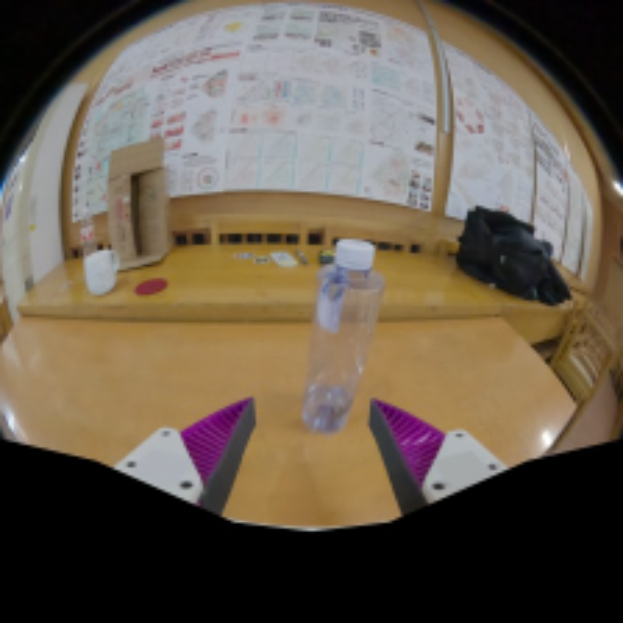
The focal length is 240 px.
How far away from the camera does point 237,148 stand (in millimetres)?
689

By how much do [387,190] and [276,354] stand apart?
0.784 metres

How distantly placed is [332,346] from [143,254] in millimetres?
788

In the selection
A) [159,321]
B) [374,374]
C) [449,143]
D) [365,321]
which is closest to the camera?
[365,321]

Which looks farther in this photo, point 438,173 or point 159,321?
point 438,173

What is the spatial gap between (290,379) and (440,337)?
1.166ft

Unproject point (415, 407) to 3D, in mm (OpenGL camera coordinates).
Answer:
(159, -148, -327)

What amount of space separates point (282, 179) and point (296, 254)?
298 mm

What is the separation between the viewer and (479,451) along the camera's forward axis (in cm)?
7.2

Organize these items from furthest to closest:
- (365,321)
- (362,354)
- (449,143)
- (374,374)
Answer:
(449,143) > (374,374) > (362,354) > (365,321)

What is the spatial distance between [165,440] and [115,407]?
0.298 metres

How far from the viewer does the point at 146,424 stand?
24.7 centimetres

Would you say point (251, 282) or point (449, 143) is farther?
point (449, 143)

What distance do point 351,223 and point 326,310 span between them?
771 mm

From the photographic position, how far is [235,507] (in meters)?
0.181

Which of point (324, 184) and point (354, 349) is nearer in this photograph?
point (354, 349)

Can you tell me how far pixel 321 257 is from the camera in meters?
0.685

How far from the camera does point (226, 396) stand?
0.322 meters

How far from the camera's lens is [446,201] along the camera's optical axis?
2.901ft

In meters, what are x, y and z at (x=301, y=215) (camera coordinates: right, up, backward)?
(-0.038, 0.356, -0.864)

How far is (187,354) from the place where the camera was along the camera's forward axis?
0.384 meters

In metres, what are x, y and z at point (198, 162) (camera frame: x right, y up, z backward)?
(-0.406, 0.532, -0.683)

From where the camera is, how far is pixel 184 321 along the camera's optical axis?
463 mm
